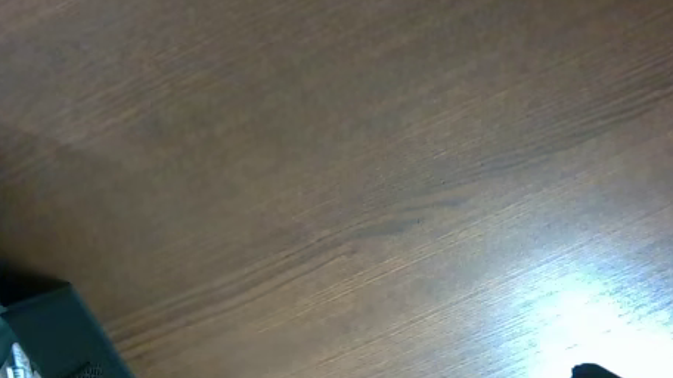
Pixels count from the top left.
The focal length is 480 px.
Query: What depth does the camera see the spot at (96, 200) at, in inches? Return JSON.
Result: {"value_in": 15.2}
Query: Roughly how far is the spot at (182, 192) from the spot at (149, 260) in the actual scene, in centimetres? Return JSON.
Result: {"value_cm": 6.2}
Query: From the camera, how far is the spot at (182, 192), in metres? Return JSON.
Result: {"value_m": 0.385}
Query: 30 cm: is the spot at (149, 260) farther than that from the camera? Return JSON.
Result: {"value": true}
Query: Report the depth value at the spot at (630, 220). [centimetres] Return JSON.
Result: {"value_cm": 38.8}
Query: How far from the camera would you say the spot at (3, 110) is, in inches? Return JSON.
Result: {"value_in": 15.1}
